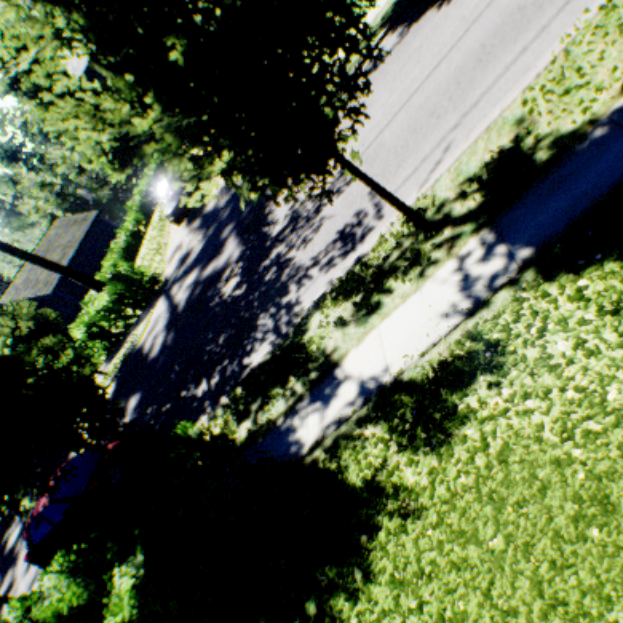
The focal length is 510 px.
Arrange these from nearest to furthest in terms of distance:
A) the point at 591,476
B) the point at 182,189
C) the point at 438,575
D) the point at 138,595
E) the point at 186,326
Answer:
the point at 591,476 < the point at 438,575 < the point at 138,595 < the point at 186,326 < the point at 182,189

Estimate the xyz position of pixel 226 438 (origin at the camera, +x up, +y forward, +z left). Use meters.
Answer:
(-1.76, 7.24, 1.13)

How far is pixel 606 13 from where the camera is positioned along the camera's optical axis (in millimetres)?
6457

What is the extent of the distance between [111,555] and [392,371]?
4.52 meters

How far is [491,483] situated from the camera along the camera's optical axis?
4.35m

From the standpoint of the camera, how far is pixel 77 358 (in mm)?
9776

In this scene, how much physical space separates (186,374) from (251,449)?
636 centimetres

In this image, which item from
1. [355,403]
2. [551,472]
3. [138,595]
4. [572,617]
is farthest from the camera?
[355,403]

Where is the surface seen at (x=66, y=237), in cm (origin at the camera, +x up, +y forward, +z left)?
(563, 4259, 1839)

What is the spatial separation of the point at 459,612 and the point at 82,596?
6.37 metres

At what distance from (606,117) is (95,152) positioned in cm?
6747

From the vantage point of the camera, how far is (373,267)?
8.60 m

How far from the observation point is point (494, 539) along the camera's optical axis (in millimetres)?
4088

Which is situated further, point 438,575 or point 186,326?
point 186,326

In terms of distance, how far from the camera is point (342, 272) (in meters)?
9.78

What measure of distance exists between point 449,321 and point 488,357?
953 millimetres

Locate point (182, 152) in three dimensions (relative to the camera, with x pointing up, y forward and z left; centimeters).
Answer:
(206, 704, 162)

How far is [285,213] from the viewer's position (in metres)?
14.6

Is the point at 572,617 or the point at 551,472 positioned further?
the point at 551,472

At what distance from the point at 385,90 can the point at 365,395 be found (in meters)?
8.80

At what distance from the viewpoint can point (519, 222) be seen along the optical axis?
19.7 ft

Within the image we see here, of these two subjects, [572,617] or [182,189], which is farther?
[182,189]

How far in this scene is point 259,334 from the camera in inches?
464
